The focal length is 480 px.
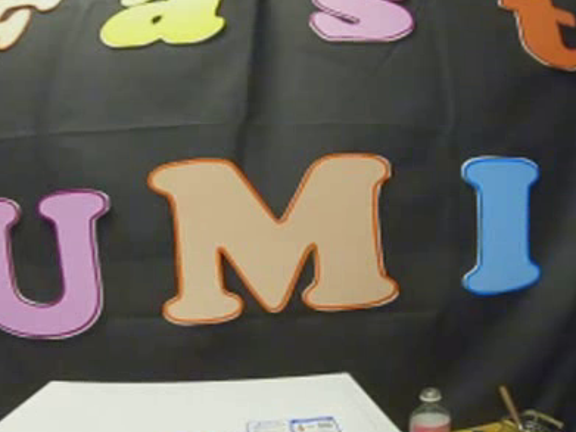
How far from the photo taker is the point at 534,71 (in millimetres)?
755

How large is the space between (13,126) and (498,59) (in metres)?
0.833

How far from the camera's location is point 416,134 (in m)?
0.735

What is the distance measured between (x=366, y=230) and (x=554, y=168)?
0.379 meters

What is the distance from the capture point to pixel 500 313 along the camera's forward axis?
28.26 inches

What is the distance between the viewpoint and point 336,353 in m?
0.686

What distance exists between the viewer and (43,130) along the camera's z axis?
668 mm

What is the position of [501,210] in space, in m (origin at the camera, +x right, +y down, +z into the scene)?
(0.351, -0.017, 0.722)

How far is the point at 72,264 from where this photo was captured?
654 mm

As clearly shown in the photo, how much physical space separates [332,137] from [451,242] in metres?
0.275

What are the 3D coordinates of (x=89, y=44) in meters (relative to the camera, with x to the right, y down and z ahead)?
(-0.336, -0.327, 0.691)

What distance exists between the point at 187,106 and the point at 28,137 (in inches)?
10.45

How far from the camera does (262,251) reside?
0.685 m

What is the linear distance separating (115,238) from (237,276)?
194mm

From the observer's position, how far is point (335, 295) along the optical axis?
689 mm

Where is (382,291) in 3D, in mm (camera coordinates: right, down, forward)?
(144, 130, 702)

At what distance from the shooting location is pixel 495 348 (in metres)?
0.696

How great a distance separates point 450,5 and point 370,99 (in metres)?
0.280
